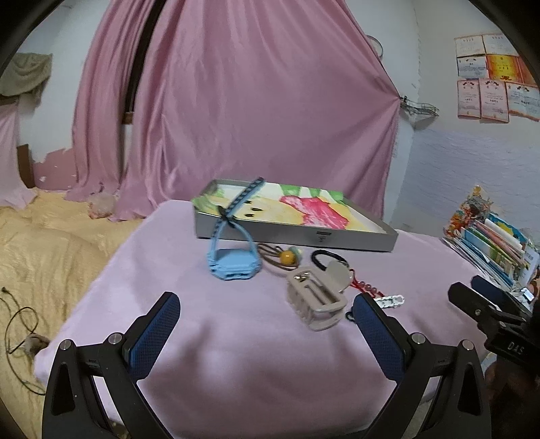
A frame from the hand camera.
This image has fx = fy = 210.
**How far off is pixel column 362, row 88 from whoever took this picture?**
About 91.1 cm.

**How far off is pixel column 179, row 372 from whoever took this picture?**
About 11.0 cm.

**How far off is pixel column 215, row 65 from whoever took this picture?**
About 80.1 cm.

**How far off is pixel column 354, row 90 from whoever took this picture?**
About 91.9 cm.

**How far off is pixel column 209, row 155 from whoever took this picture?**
About 97.3 cm.

